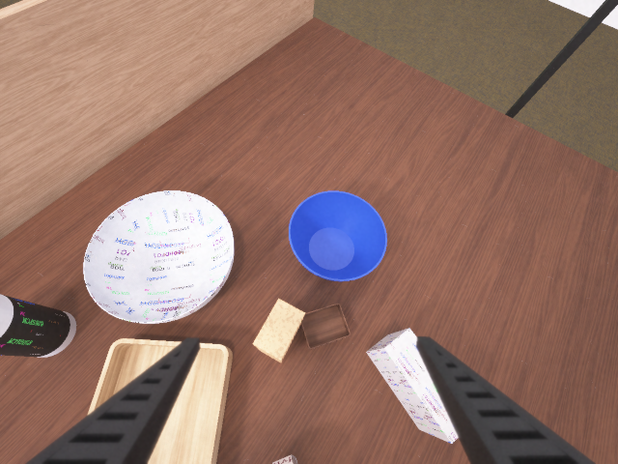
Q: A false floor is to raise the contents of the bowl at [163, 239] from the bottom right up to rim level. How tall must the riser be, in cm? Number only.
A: 8.6
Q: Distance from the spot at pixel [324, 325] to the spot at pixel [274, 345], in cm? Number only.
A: 17.4
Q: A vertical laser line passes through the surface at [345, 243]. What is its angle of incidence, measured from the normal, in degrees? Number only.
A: 0
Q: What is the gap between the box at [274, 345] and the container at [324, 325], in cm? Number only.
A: 0.5
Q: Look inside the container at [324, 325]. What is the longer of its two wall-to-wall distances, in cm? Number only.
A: 6.9
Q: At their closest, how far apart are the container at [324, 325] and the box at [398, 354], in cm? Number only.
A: 3.8
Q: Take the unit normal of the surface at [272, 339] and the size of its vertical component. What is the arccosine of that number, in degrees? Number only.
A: 0
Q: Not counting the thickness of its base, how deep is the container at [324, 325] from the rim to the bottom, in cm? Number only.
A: 1.7
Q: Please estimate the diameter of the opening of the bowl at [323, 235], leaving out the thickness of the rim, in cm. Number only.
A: 16.2
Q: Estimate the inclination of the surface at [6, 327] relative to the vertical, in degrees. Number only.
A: 0
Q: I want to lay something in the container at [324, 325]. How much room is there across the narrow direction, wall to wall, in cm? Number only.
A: 5.2
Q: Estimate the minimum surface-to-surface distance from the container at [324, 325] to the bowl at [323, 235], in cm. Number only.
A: 4.2
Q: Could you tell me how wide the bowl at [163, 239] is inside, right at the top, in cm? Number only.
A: 20.8
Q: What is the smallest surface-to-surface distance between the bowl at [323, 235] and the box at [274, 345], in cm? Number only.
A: 7.4
